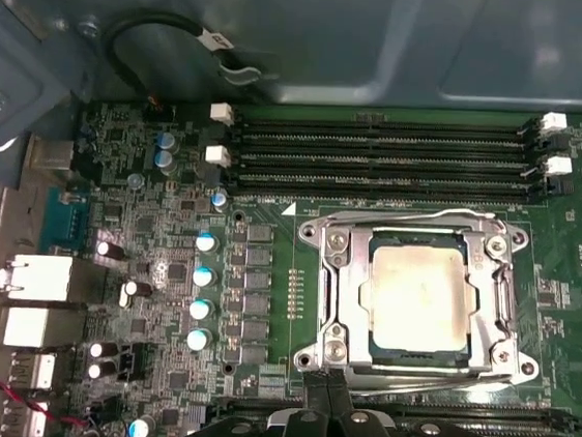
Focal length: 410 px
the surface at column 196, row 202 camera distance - 19.1 cm
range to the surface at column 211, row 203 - 19.0 cm
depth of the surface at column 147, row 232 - 18.8 cm
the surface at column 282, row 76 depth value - 18.5 cm
